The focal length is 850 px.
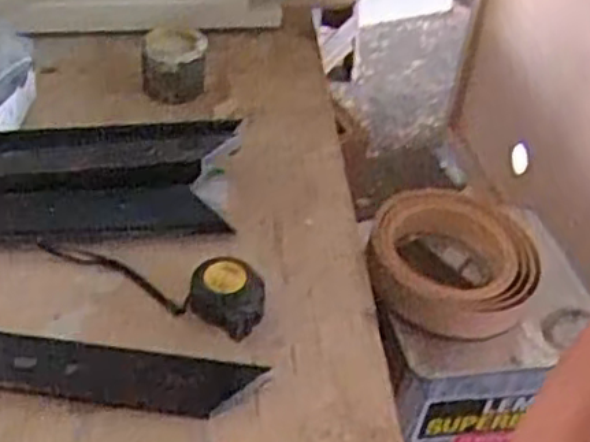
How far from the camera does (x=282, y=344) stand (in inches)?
27.62

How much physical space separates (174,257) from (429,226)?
353mm

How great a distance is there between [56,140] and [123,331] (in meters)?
0.207

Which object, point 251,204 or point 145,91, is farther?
point 145,91

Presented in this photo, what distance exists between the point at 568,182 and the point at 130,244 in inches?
46.41

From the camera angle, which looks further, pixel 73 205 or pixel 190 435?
pixel 73 205

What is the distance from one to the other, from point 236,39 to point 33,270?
427 millimetres

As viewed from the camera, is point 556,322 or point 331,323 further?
point 556,322

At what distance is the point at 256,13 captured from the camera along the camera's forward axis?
1037mm

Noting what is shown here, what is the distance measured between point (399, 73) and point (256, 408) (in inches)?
70.67

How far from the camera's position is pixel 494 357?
2.990 ft

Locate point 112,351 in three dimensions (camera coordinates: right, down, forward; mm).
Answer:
(-146, 104, 674)

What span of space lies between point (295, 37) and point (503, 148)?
85.1 cm

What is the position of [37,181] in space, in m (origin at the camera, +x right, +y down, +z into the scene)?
(-0.235, -0.036, 0.758)

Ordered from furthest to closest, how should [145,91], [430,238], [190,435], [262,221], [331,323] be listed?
[430,238] > [145,91] > [262,221] > [331,323] > [190,435]

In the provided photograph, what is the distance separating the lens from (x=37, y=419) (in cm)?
63.8

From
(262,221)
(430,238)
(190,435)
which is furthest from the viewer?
(430,238)

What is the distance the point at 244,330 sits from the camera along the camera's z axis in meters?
0.700

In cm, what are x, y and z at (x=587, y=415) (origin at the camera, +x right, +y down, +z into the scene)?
(16.0, 10.7, 50.5)

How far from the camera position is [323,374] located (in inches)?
27.25

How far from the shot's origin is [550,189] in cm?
175.5

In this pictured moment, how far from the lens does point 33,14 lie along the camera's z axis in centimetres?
99.4

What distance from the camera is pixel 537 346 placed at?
944mm
